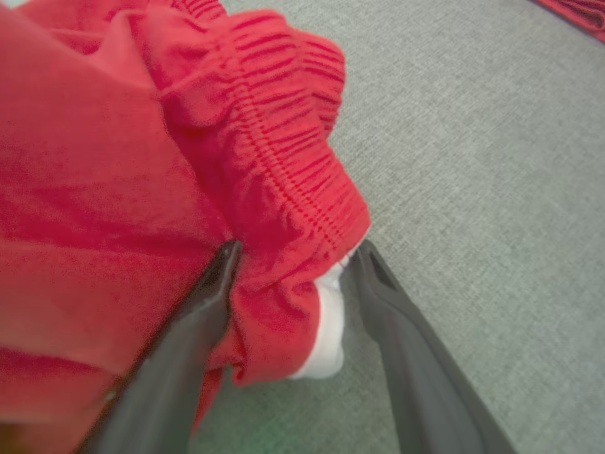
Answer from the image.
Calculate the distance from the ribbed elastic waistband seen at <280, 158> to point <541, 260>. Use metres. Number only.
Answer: 0.104
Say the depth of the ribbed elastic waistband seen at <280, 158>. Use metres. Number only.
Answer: 0.080
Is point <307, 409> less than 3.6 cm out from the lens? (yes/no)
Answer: No
